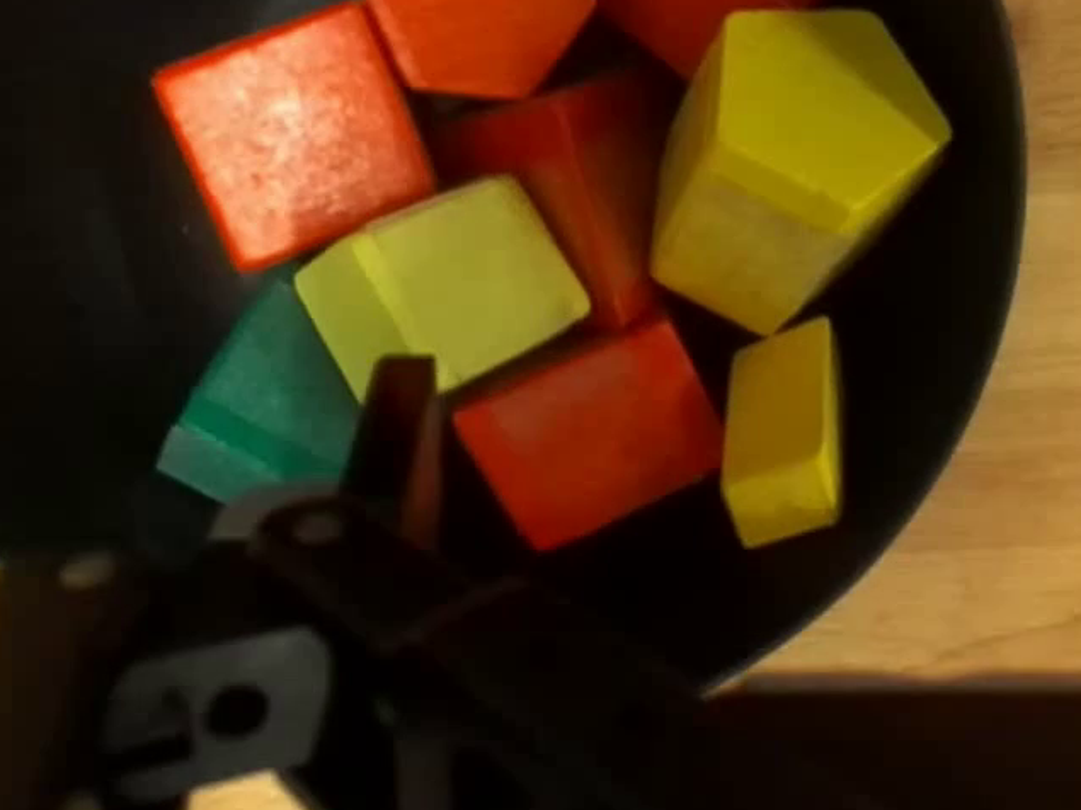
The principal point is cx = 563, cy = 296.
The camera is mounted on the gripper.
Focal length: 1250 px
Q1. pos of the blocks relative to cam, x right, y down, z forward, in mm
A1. -18, -2, 198

